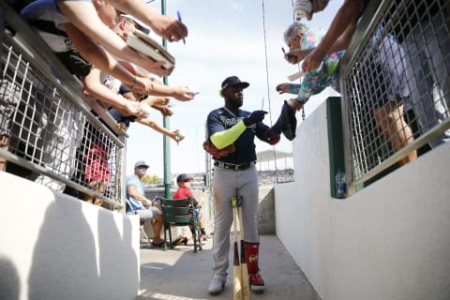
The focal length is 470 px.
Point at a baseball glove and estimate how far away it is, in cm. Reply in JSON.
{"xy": [217, 151], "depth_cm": 411.6}
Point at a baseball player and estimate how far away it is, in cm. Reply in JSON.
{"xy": [235, 177], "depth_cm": 416.3}
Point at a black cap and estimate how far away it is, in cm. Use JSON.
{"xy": [233, 82], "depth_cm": 431.4}
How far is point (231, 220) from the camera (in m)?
4.219
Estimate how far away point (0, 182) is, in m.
2.264
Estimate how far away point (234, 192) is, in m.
4.180
